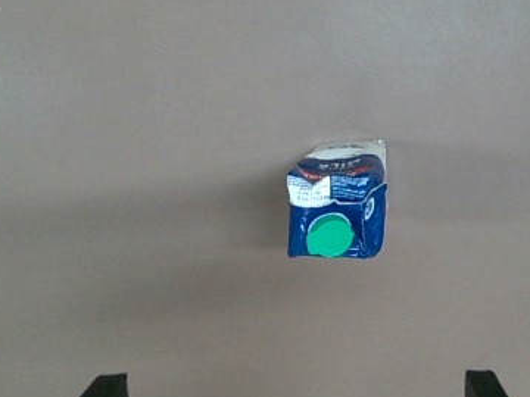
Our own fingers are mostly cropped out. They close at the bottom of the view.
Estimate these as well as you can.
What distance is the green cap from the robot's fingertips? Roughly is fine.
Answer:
around 255 millimeters
